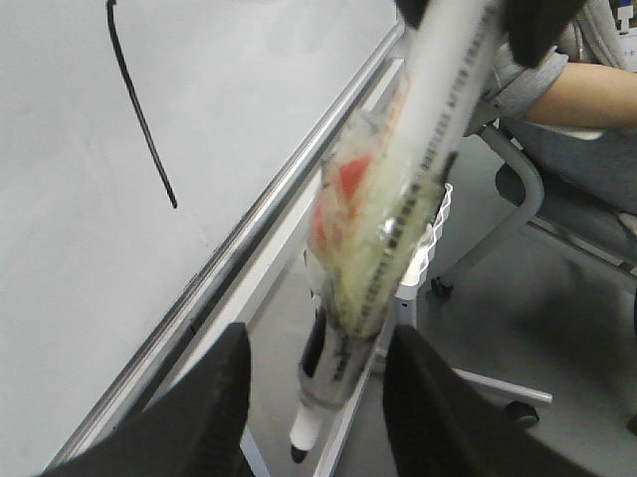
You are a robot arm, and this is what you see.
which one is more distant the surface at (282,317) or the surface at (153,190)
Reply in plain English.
The surface at (282,317) is the more distant one.
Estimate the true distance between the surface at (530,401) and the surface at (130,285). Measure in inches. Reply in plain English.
My estimate is 39.0 inches.
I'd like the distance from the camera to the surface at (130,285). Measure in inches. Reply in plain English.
I'd estimate 9.5 inches.
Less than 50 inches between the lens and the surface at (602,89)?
Yes.
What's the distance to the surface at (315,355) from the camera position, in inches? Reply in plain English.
The surface at (315,355) sits about 4.4 inches away.
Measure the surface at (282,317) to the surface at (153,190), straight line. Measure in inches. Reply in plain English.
Just about 8.6 inches.
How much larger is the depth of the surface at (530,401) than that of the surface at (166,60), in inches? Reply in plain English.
The surface at (530,401) is 30.3 inches farther back.
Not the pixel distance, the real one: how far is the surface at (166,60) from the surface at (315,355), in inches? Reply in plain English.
I'd say 7.2 inches.
